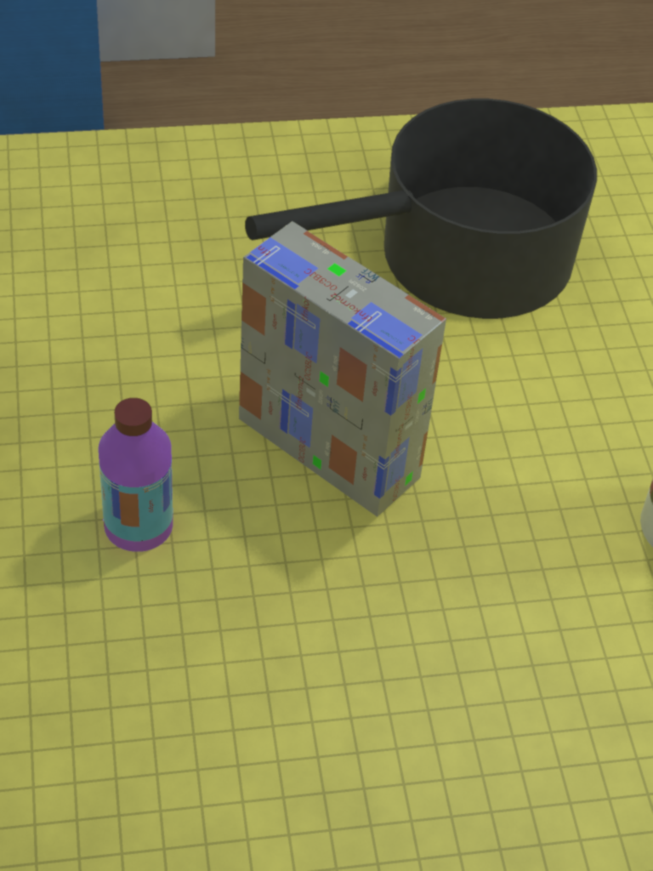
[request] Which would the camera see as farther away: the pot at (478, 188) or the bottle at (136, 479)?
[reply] pot
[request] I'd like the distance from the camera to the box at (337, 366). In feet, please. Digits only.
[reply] 4.4
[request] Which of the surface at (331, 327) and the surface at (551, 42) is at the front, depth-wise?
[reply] surface at (331, 327)
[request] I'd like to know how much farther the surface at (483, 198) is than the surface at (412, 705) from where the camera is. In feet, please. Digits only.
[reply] 1.3
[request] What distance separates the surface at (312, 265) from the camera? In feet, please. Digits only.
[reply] 4.4
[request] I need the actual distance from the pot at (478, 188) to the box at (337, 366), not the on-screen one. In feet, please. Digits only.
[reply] 1.5
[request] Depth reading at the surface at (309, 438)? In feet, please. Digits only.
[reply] 4.7
